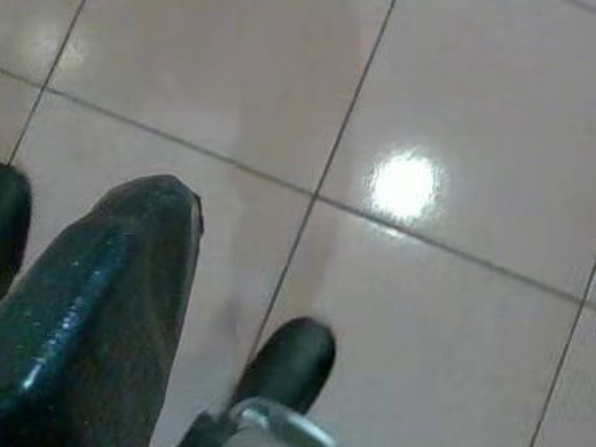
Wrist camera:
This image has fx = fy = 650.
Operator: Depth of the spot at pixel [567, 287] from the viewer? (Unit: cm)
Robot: 65.4 cm
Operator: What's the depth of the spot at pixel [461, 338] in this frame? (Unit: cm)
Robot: 64.8 cm
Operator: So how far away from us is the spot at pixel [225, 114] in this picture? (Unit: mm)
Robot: 653 mm
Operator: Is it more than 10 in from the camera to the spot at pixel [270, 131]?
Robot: yes
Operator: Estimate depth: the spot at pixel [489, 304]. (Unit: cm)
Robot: 65.0 cm
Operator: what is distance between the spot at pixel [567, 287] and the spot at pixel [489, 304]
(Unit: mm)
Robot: 84 mm
